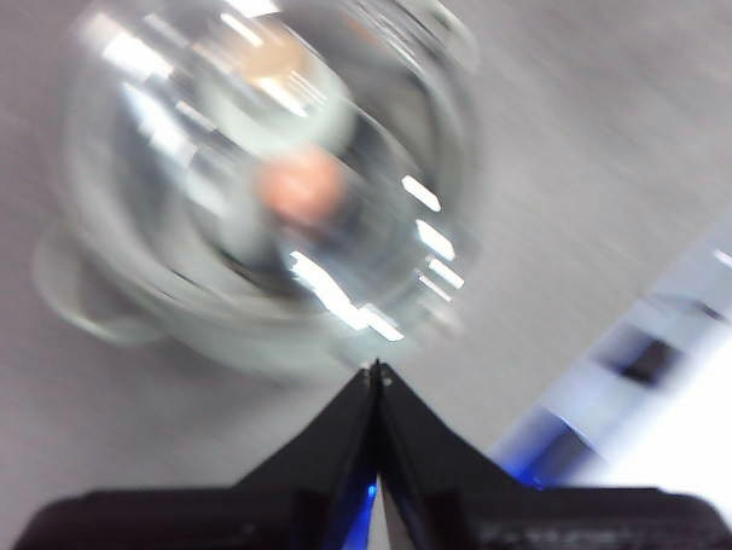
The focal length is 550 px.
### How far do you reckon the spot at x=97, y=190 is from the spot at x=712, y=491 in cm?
47.0 centimetres

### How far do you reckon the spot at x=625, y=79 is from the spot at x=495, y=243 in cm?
22.9 centimetres

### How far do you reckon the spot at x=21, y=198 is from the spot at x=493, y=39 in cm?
44.5 centimetres

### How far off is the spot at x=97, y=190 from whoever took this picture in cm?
30.6 centimetres

